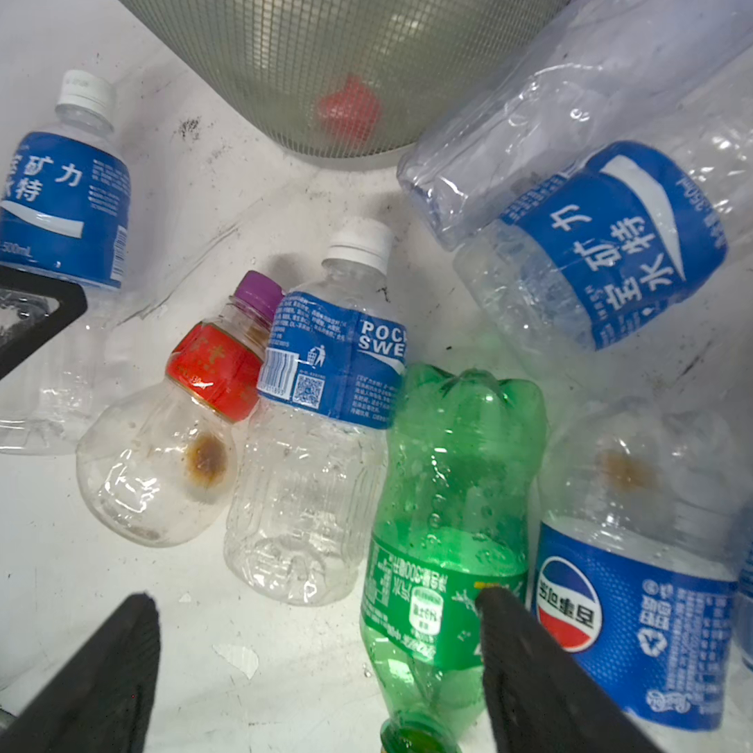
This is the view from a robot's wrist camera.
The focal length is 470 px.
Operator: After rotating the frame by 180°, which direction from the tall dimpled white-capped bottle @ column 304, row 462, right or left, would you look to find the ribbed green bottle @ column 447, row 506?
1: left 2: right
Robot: 1: left
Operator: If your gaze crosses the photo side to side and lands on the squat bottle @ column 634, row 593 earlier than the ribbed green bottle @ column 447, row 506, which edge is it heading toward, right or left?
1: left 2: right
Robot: 1: left
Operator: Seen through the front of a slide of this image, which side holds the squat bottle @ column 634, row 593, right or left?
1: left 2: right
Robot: 2: right
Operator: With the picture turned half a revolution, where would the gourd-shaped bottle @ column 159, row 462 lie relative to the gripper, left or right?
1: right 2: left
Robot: 1: right
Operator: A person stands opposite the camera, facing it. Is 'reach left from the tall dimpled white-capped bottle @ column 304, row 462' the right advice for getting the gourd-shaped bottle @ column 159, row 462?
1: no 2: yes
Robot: 1: no
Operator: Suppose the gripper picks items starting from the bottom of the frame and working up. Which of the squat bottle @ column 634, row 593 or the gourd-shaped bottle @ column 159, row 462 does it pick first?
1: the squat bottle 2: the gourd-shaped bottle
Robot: 1: the squat bottle
